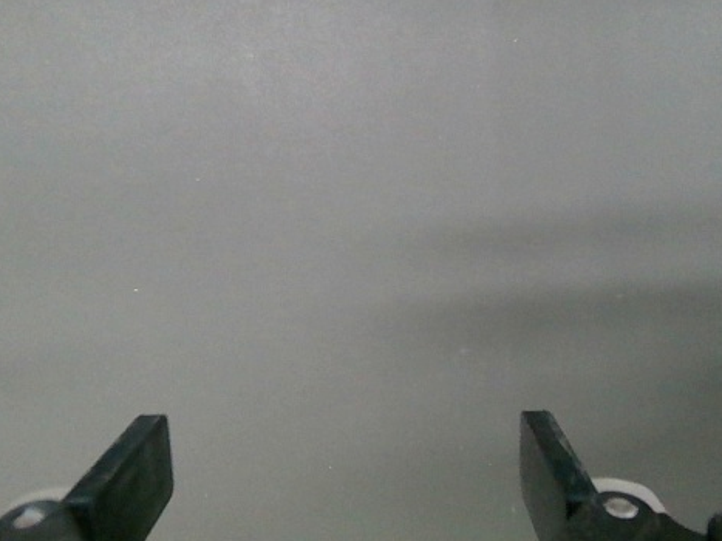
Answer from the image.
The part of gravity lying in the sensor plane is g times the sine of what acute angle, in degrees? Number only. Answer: 17
